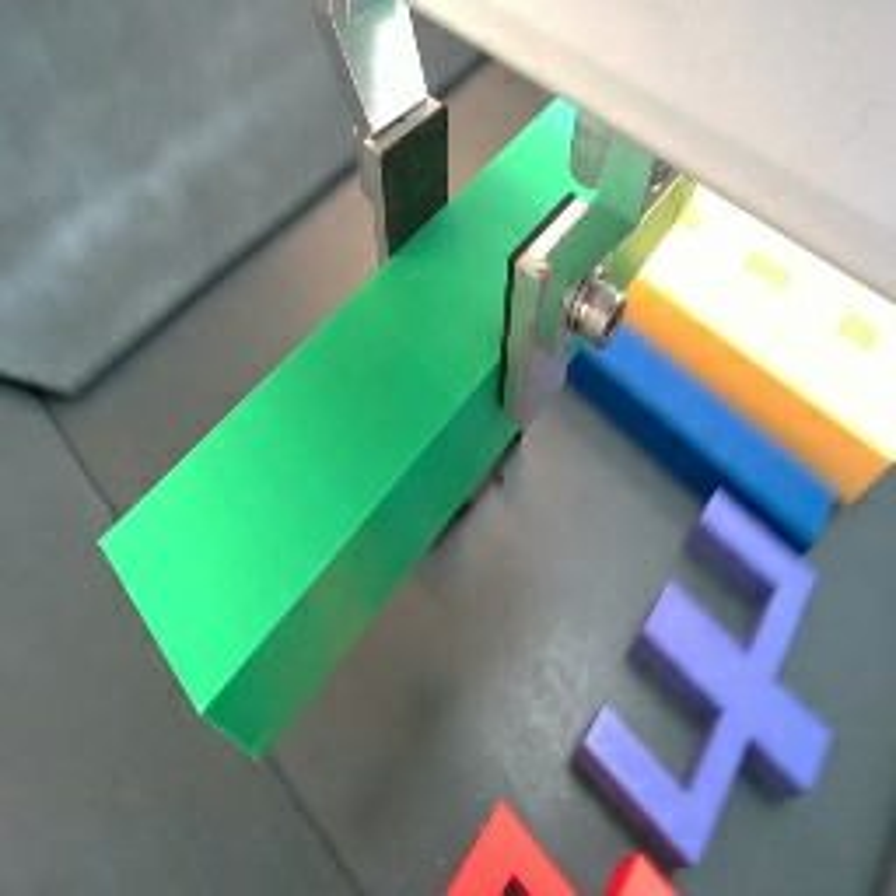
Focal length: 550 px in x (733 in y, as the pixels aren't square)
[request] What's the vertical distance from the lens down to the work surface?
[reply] approx. 340 mm
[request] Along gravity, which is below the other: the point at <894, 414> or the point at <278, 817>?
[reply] the point at <278, 817>
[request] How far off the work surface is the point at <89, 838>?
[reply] approx. 73 mm
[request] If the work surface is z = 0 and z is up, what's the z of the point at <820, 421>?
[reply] approx. 43 mm
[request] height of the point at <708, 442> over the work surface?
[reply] approx. 37 mm
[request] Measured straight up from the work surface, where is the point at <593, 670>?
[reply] approx. 0 mm
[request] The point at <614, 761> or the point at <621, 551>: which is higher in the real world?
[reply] the point at <614, 761>
